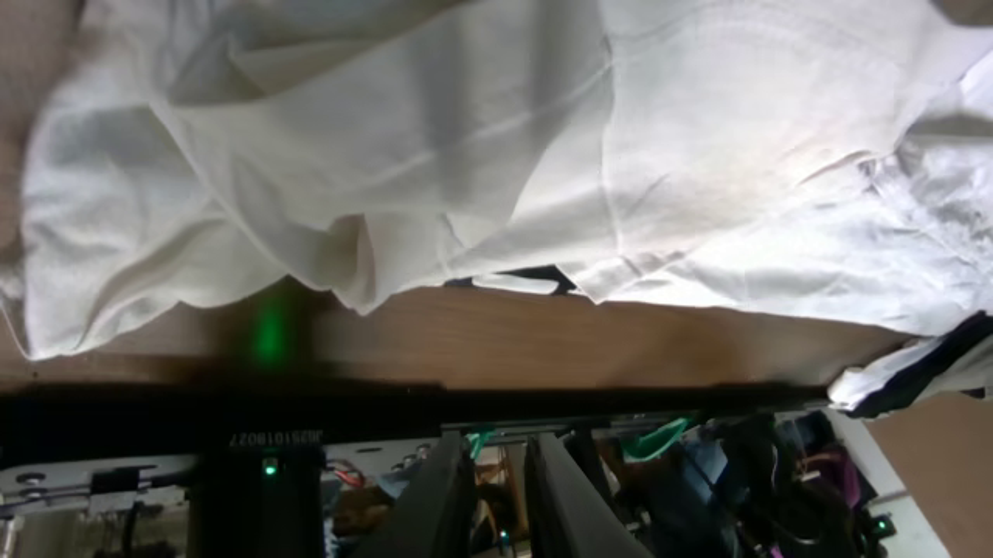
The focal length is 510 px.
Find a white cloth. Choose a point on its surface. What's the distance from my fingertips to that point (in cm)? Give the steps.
Where the fingertips would meet: pixel (495, 458), depth ≈ 9.5 cm
White cloth: pixel (380, 148), depth ≈ 9.0 cm
Forward = object depth - fingertip depth = 9.0 - 9.5 = -0.5 cm
Right of the fingertips ≈ -2.0 cm
Down from the fingertips ≈ -5.7 cm
Distance = sqrt(forward^2 + right^2 + down^2) = sqrt((-0.5)^2 + (-2.0)^2 + (-5.7)^2) = 6.1 cm
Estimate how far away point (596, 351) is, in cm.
33.0
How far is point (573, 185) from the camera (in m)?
0.147
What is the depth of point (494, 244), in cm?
15.3
